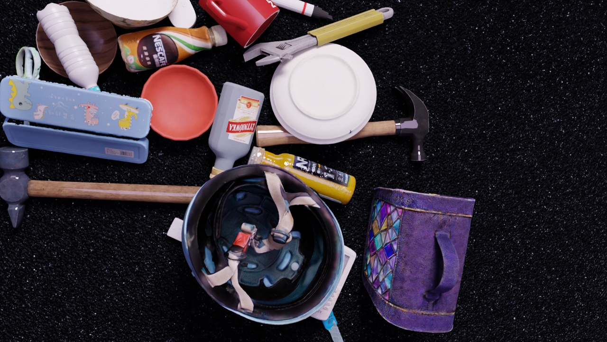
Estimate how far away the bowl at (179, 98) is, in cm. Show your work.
Opposite edges: (140, 96), (217, 96)
Real size ≈ 12.7 cm
Size in the image = 217 - 140 = 77 px
Focal length ≈ 440 px
Distance = focal length × real size / size in the image = 440 × 12.7 / 77 = 72.6 cm
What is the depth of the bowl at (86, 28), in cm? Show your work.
Opposite edges: (35, 37), (117, 38)
Real size ≈ 13.0 cm
Size in the image = √((117 - 35)² + (38 - 37)²) = 82 px
Distance = focal length × real size / size in the image = 440 × 13.0 / 82 = 69.8 cm
